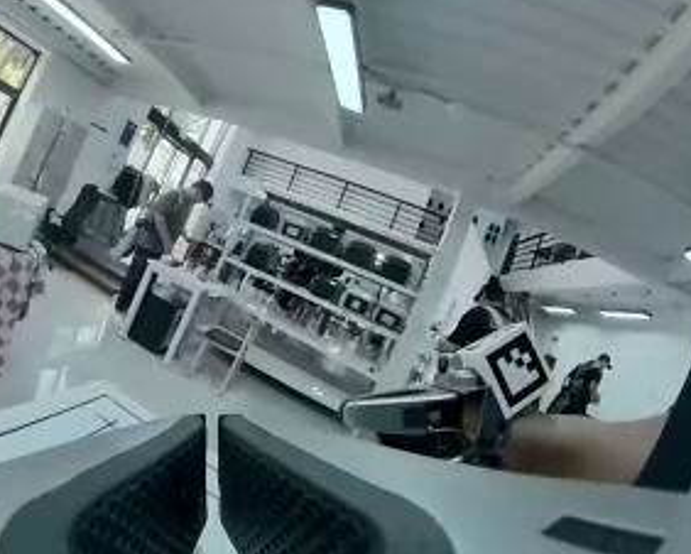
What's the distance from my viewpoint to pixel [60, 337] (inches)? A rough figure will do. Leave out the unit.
92

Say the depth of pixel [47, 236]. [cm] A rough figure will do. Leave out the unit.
366

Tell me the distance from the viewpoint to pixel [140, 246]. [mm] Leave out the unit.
3199

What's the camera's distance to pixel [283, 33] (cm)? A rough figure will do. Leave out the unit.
279

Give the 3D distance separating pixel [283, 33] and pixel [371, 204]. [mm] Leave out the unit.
3236

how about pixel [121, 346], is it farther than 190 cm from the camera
Yes

